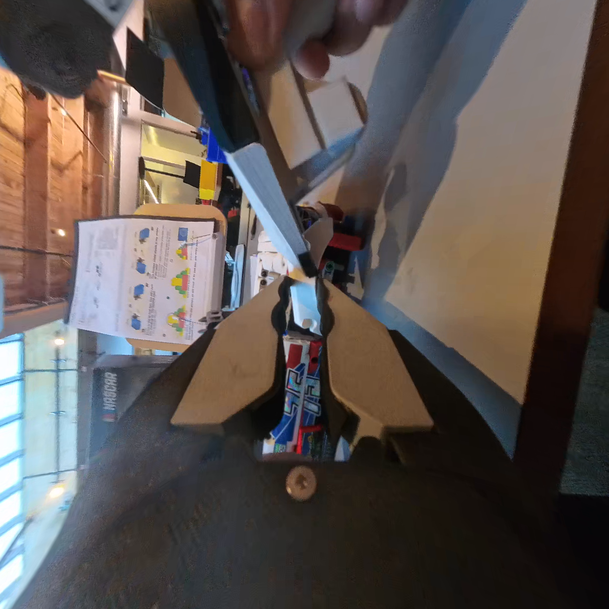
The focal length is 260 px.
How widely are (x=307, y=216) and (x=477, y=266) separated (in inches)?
4.08

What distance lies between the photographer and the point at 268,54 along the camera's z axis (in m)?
0.094

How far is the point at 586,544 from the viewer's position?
7.5 cm

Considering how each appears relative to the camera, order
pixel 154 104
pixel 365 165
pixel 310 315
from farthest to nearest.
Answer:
pixel 154 104, pixel 365 165, pixel 310 315

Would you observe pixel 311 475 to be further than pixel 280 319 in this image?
No

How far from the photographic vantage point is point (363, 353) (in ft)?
0.278

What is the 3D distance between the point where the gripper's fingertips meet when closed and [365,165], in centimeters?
9.2

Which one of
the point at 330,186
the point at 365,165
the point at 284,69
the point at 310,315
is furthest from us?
the point at 330,186

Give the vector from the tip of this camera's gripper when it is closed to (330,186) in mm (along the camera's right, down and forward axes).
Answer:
(22, -87, 69)

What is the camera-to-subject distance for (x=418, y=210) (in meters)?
0.128

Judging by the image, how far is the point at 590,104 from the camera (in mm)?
74

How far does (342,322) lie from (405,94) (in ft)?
0.450

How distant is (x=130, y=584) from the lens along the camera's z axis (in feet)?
0.126

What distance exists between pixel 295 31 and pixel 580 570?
20.6cm

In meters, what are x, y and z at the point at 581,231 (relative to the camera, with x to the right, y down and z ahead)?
(0.082, -0.022, 0.075)

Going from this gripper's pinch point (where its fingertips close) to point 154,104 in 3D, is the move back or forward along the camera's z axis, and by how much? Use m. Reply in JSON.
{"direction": "forward", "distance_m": 1.379}

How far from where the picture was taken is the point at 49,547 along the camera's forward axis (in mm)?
4399

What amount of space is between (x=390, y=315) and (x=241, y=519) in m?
0.118

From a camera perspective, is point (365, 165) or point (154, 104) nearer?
point (365, 165)

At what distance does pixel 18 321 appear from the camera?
334.9 centimetres

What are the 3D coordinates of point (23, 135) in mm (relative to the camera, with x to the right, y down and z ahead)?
(-4494, -2695, 4084)

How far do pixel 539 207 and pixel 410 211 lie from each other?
0.057 meters

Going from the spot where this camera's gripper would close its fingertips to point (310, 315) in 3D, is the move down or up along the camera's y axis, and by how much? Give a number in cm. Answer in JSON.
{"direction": "down", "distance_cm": 2.2}

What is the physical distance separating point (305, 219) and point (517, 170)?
10.7 cm

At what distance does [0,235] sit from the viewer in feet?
12.164

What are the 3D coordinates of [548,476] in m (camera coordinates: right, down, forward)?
(0.078, 0.055, 0.082)
